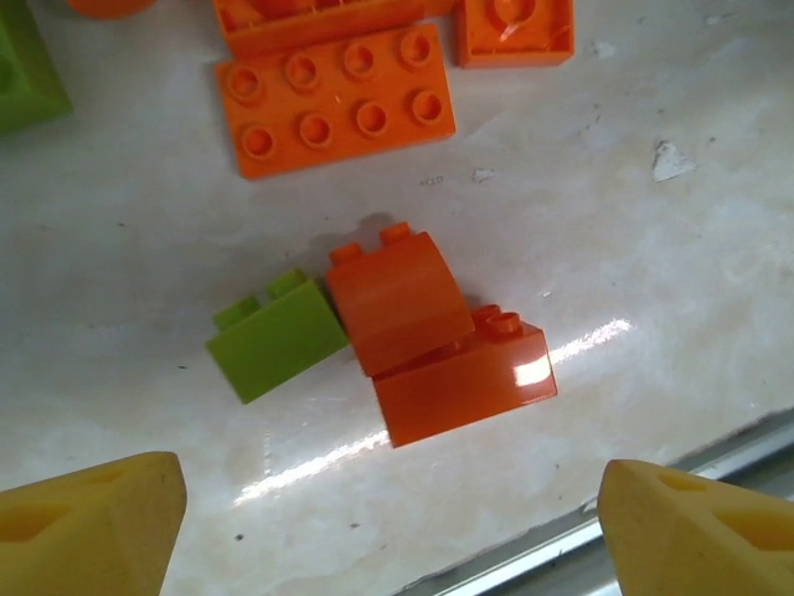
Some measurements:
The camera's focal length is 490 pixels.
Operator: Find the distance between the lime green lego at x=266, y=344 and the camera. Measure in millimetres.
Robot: 122mm
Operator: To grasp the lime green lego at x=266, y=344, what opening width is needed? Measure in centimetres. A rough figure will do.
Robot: 3cm
